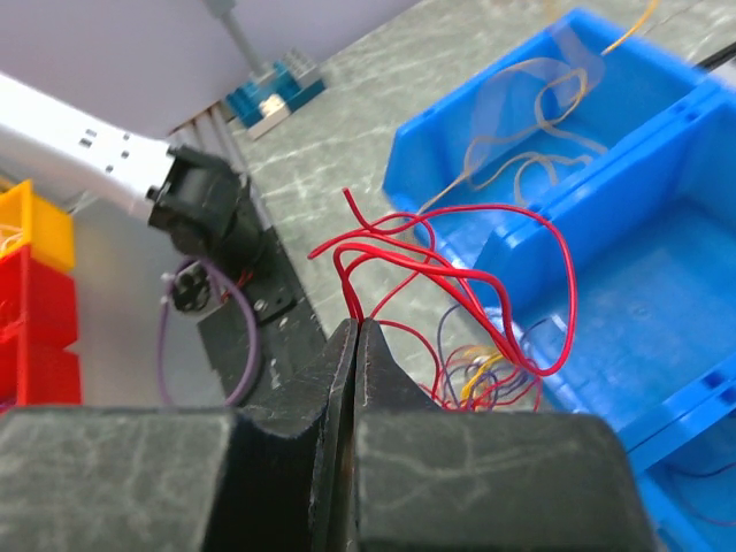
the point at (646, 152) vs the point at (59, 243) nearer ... the point at (646, 152)
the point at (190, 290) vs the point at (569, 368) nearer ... the point at (569, 368)
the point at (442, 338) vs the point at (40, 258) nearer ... the point at (442, 338)
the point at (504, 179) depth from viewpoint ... 0.477 m
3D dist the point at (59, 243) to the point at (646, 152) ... 0.692 m
